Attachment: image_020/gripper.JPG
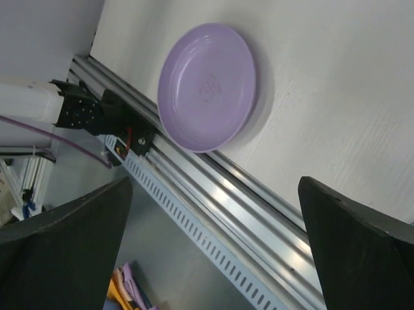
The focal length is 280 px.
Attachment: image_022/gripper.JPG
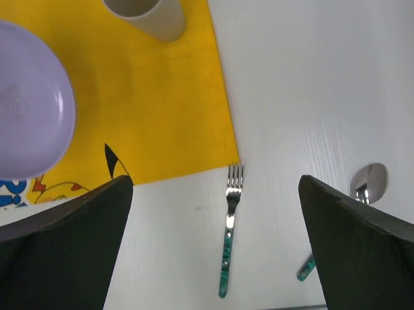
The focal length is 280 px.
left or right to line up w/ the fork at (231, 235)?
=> right
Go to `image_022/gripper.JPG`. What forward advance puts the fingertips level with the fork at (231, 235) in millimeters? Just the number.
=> 88
